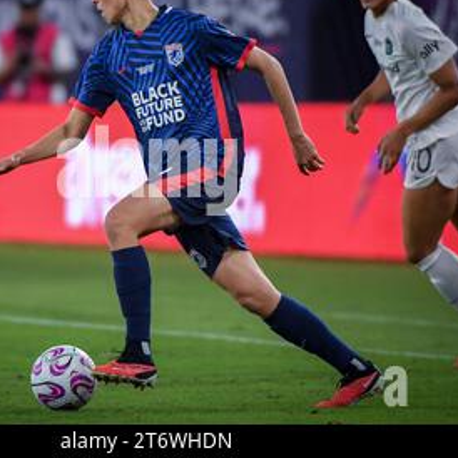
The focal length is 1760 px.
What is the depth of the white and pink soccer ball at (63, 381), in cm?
787.1
